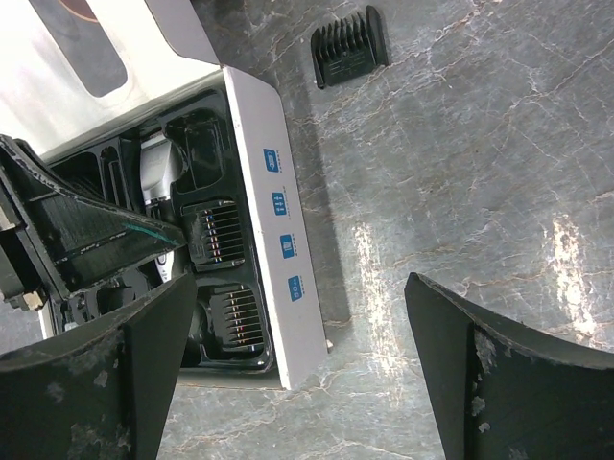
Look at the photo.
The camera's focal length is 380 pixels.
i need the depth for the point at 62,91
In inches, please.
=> About 11.2 in.
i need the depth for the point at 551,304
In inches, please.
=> About 8.4 in.
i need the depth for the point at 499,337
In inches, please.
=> About 3.3 in.
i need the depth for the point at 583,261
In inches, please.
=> About 8.0 in.
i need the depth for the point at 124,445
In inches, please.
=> About 3.6 in.
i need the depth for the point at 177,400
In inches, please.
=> About 14.4 in.
